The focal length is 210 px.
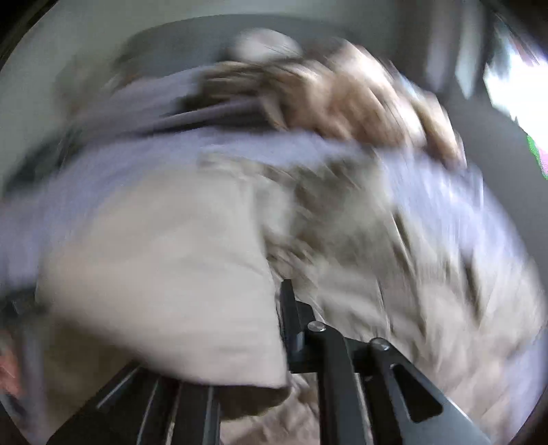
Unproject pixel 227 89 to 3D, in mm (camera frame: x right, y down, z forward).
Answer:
(-83, -293, 356)

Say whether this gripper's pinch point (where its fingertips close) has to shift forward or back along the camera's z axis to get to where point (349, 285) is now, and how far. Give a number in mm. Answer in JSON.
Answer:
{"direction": "forward", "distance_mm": 45}

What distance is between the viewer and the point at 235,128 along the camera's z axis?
443mm

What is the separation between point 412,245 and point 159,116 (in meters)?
0.654

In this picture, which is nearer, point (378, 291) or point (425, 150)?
point (378, 291)

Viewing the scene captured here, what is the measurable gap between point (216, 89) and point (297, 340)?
45.3 cm

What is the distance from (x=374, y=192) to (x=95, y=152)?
61.6cm

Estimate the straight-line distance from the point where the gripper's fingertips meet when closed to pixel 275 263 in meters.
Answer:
0.057

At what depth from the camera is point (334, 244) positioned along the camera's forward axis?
19.9 centimetres

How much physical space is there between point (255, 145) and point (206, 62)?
43.76 inches

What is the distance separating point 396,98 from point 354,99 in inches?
5.82

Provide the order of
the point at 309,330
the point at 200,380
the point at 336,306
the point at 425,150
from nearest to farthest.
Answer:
the point at 200,380, the point at 309,330, the point at 336,306, the point at 425,150

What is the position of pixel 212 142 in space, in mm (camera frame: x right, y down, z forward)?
(-112, -183, 391)

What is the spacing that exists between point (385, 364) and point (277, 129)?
466 mm

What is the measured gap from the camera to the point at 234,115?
0.412m

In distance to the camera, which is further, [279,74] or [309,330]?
[279,74]

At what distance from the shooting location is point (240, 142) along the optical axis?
0.396 metres

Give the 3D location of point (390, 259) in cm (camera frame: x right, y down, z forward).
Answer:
(12.2, 2.7, 18.2)

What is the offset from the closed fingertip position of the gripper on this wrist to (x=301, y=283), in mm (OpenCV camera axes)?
(28, 8, 45)

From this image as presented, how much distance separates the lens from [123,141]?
40.9 centimetres

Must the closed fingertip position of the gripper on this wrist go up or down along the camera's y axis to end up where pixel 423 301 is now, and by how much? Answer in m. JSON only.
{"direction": "down", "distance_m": 0.029}

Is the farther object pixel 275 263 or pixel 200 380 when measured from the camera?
pixel 275 263

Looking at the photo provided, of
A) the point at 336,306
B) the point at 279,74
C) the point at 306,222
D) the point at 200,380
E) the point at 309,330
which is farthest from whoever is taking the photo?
the point at 279,74

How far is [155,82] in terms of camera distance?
0.896 m

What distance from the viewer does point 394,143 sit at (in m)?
0.383

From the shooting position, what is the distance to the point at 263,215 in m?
0.202

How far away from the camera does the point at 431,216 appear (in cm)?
26.4
